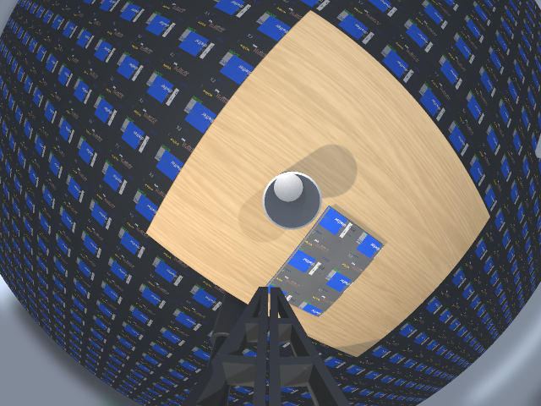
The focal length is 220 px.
Query: The book near 325,263 is less than 800 millimeters from camera, true? Write 1 for yes and 0 for no.
Result: 1
Query: How far is the cup near 292,200 to the spot at pixel 228,219? Roughly is fine.
Result: Roughly 136 millimeters.
Query: How far back from the lens is the cup near 292,200? Roughly is fine.
Result: Roughly 437 millimeters.
Query: Depth-wise, the spot at pixel 102,189 or the spot at pixel 324,121: which comes first?
Result: The spot at pixel 324,121.
Query: Are the camera and the spot at pixel 228,219 more than 200 millimeters apart? Write 1 for yes and 0 for no.
Result: 1
Query: How much extra distance from the camera does the spot at pixel 338,381 have compared with the spot at pixel 359,167? Roughly is fine.
Result: Roughly 1318 millimeters.
Query: What depth does the camera see the spot at pixel 436,175 at? Roughly is fine.
Result: Roughly 417 millimeters.
